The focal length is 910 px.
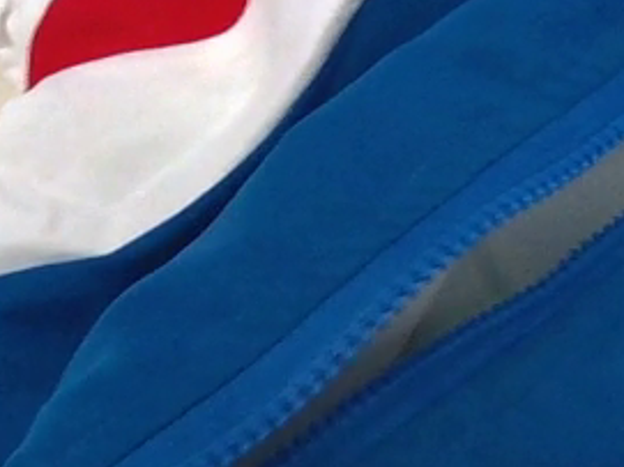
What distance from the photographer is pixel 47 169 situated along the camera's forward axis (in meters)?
0.221

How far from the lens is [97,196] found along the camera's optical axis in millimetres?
215

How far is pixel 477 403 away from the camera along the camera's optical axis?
18.4 cm

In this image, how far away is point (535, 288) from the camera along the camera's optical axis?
18.9cm

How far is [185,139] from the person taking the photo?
21.7 centimetres

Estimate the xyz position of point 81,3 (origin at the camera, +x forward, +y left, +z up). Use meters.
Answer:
(0.248, 0.063, 0.062)

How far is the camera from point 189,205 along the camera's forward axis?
20.7cm

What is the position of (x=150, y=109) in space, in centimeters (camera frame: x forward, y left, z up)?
(22.3, 4.0, 3.0)

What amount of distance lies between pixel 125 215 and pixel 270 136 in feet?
0.125

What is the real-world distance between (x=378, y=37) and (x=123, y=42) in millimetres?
68

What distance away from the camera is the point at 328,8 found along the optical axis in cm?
21.3

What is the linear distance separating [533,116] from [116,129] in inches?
4.03

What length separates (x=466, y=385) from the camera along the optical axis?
7.22 inches

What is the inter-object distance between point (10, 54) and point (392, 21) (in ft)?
0.405

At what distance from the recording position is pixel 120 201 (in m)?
0.213

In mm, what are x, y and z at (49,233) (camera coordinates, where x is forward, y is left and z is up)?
(213, 62, 0)
